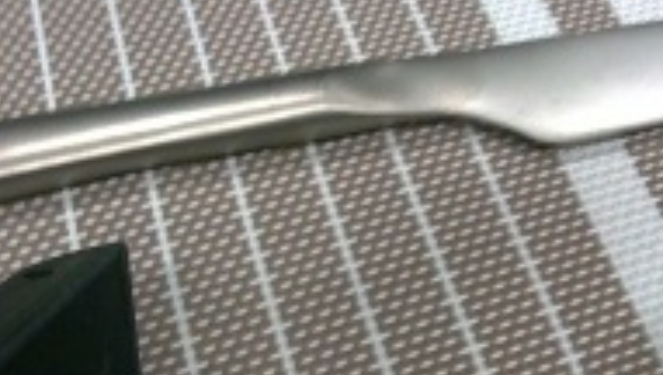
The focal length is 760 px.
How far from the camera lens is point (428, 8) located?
0.14 meters

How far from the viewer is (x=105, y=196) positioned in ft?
0.40

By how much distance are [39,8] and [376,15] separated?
59mm

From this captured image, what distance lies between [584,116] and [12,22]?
10.0 centimetres

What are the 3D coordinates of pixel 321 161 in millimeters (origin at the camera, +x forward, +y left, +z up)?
(122, 1, 4)

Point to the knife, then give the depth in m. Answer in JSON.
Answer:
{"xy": [373, 112], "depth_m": 0.121}

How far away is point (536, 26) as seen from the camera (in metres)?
0.14

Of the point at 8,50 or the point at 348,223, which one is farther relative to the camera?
the point at 8,50

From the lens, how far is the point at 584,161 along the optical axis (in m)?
0.12

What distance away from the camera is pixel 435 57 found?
0.413ft

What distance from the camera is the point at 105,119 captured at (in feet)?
0.40

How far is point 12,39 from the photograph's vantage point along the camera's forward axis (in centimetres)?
13.8

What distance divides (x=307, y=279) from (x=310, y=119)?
0.03 meters

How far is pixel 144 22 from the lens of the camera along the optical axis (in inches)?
5.48

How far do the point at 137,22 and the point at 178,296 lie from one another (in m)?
0.05

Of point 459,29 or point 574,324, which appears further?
point 459,29

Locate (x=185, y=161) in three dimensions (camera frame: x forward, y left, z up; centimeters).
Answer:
(12.2, 2.2, 0.4)
